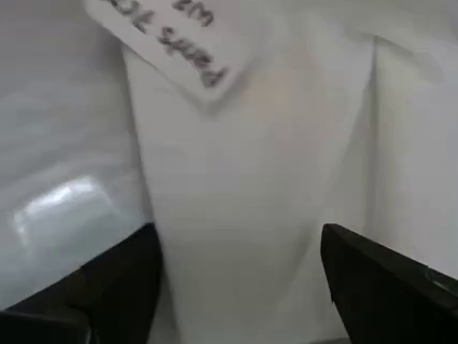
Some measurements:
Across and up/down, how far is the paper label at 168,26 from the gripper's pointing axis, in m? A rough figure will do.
0.02 to the left / 0.06 up
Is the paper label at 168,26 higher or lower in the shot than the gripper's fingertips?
higher
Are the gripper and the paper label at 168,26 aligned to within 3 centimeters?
nope
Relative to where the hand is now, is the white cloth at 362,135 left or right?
right
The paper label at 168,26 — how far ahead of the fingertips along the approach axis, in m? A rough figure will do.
0.04
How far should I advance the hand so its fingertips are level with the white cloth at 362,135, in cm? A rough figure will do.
4
